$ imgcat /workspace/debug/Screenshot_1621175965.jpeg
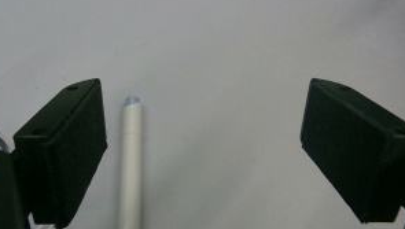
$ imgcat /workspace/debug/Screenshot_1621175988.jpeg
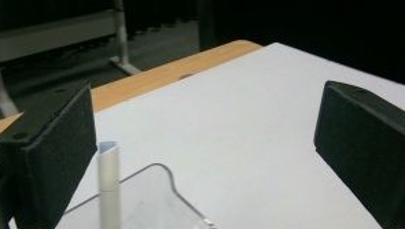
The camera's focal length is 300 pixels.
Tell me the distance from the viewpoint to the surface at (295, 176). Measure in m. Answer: 0.349 meters
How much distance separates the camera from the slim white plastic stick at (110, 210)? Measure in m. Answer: 0.170 meters
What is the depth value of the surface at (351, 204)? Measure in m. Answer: 0.318 meters
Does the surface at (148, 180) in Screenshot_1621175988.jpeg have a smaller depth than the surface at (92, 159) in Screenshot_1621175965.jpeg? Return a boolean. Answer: false
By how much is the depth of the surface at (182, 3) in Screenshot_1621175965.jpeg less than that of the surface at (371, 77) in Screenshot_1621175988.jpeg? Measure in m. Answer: 0.303 meters
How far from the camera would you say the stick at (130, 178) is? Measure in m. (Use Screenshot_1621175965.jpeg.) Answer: 0.186 meters
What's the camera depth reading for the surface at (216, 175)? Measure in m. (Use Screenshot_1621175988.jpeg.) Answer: 0.344 meters
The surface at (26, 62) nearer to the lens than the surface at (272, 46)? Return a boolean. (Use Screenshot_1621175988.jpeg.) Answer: false
